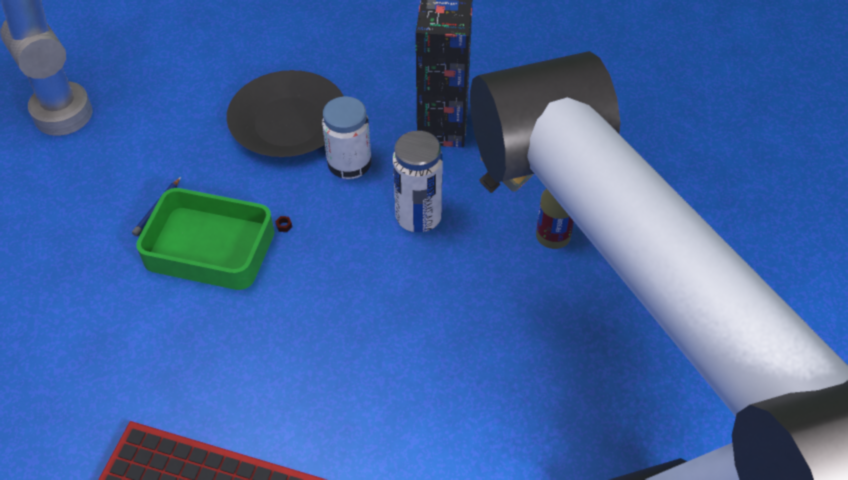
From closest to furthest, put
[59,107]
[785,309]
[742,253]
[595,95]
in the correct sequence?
[785,309]
[595,95]
[742,253]
[59,107]

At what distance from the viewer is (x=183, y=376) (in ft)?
3.743

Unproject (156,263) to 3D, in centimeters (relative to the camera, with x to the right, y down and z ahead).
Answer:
(-33.5, 2.9, 121.1)

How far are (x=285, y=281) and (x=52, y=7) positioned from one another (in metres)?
0.676

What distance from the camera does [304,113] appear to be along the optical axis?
1.394m

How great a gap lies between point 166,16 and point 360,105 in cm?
45.7

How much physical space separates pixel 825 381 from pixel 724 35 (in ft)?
3.448

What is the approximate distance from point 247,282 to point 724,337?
2.410ft

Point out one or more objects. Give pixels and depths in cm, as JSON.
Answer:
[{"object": "tray", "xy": [206, 238], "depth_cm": 126.0}, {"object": "plate", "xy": [281, 113], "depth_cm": 139.4}]

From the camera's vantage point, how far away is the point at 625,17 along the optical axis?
59.96 inches

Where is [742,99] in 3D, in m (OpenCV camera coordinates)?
(0.466, -0.205, 1.413)

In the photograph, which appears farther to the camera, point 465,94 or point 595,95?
point 465,94

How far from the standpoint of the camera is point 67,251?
1252 mm

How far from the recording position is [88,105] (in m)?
1.381

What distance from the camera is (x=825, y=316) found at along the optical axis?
1187 mm

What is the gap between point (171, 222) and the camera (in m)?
1.276

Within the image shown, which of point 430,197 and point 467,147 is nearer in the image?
point 430,197

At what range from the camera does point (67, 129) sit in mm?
1365
